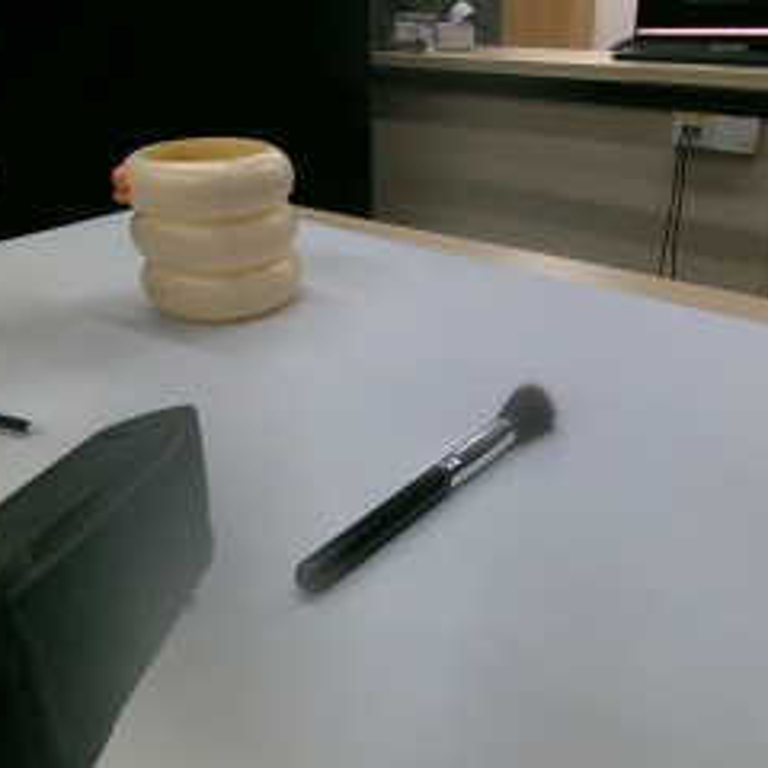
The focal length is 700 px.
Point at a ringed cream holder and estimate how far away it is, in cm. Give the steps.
Position in the image: (203, 187)
Endpoints: (133, 234), (296, 222)
Size in the image = sqrt((296 - 133)**2 + (234 - 222)**2) = 163 px
Physical size ~ 9.6 cm
Depth = focal length * physical size / size in the image = 700 * 9.6 / 163 = 41.2 cm
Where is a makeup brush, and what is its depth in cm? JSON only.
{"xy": [523, 420], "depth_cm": 32.1}
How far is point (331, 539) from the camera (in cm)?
25.0
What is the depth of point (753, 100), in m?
1.045
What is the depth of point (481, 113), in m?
1.642
